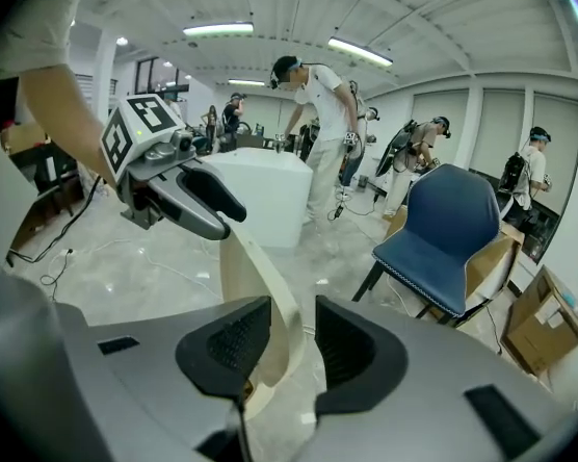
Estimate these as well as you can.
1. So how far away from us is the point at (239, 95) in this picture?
211.4 cm
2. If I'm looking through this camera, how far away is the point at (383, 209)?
231.9 cm
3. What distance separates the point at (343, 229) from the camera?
154.6 cm
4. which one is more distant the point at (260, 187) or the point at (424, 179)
the point at (260, 187)
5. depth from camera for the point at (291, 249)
117.9 cm
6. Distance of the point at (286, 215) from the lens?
105.9 cm
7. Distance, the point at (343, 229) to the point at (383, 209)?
128.6 cm
